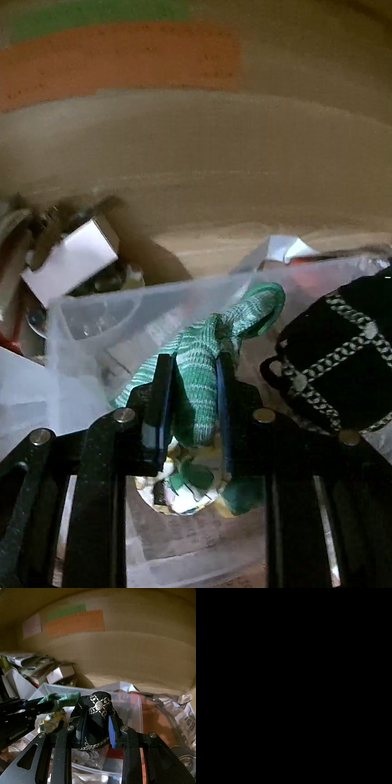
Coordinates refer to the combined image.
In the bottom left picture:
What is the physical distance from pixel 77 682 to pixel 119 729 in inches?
11.85

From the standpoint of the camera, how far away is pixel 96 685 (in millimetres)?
340

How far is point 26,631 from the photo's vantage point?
27.6cm

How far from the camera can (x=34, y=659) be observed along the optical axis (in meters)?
0.275

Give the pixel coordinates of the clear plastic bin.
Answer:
[129,705]

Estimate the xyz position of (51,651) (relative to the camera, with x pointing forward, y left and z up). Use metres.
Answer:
(0.309, 0.175, 0.134)

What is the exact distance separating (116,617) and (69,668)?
0.219 metres

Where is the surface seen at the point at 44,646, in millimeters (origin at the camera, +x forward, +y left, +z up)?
(304, 211, 159)

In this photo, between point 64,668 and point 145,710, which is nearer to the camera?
point 145,710

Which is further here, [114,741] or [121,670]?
[121,670]

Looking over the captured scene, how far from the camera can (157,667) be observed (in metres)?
0.227

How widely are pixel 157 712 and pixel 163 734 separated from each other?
0.077m

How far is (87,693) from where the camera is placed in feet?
0.716

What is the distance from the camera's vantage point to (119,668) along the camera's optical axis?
0.274 meters

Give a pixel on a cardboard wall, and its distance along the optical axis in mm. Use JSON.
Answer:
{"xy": [129, 655], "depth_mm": 242}

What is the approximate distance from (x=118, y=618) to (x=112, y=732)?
0.247m

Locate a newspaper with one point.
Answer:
[189, 723]

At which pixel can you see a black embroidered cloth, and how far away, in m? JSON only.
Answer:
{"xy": [97, 708], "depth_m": 0.110}

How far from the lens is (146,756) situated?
0.050 meters

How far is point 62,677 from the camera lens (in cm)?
26.6
